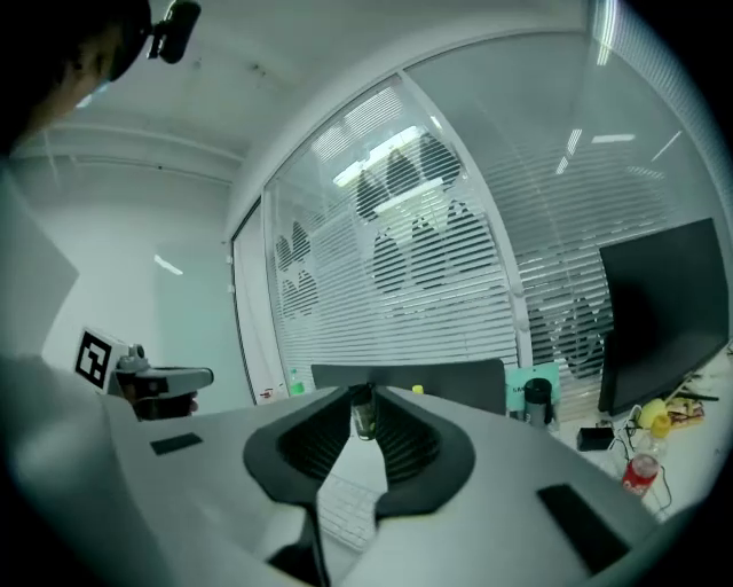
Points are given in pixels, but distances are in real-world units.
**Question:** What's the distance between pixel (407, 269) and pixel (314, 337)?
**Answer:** Looks like 597 mm.

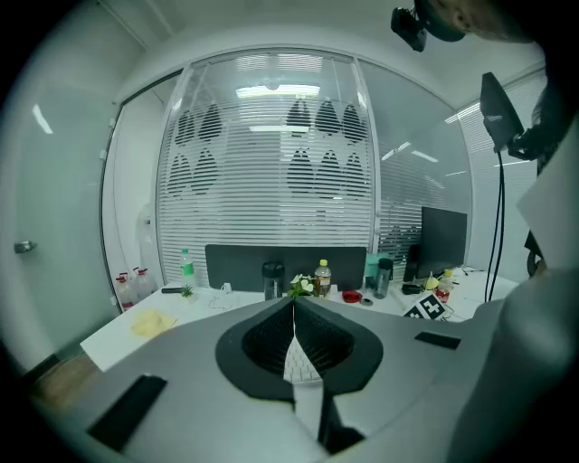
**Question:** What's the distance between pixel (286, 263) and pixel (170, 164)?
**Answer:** Looks like 893 mm.

